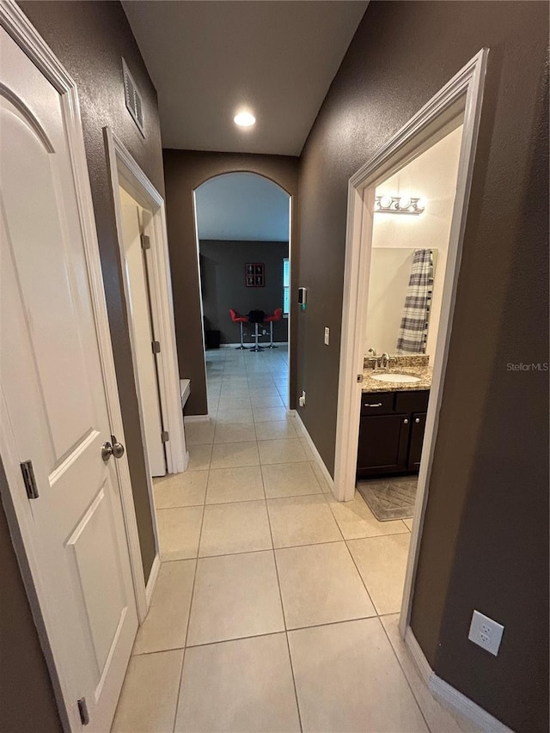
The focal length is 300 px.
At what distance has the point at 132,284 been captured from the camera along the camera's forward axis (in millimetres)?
2082

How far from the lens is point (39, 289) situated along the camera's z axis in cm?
74

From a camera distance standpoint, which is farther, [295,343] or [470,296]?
[295,343]

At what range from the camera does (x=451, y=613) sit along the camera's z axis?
106 cm

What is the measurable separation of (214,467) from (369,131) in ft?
8.48

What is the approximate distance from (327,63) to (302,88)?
262mm

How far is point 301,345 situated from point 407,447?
1.51 meters

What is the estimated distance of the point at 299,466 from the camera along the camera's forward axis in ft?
8.69

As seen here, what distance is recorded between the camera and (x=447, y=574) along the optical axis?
3.49 feet

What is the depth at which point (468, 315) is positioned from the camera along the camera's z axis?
2.96 ft

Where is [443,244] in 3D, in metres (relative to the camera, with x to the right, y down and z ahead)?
(1.46, -1.06, 2.57)

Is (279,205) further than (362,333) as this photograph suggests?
Yes

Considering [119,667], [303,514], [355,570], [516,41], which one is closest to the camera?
[516,41]

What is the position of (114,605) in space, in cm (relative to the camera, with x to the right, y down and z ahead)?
(-61, 90, 112)

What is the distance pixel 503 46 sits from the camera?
75 cm

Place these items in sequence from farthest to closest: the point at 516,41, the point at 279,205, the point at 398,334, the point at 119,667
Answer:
the point at 279,205 > the point at 398,334 > the point at 119,667 > the point at 516,41

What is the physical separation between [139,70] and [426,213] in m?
2.28

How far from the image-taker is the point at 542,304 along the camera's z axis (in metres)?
0.71

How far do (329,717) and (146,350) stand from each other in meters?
2.13

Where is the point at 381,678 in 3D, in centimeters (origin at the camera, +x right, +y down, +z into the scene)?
(43, 125, 119)

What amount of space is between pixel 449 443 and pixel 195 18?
225 centimetres

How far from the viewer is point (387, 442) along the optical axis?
7.43ft

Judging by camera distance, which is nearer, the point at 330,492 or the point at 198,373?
the point at 330,492
